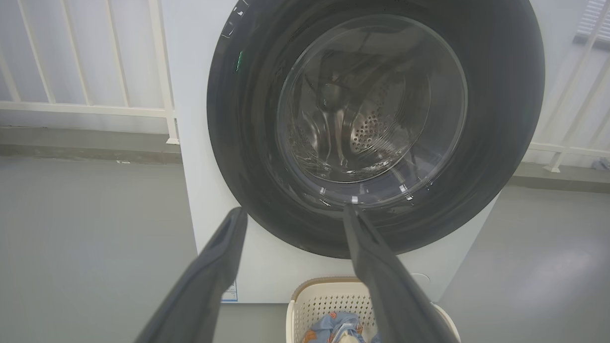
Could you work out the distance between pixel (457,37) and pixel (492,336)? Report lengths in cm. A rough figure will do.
69 centimetres.

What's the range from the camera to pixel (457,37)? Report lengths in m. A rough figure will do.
0.33 metres.

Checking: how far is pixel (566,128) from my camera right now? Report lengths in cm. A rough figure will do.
141 centimetres.

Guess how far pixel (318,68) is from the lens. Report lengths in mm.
371 millimetres.

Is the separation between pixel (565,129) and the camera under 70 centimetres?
Nope.

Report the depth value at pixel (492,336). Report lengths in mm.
561 millimetres.

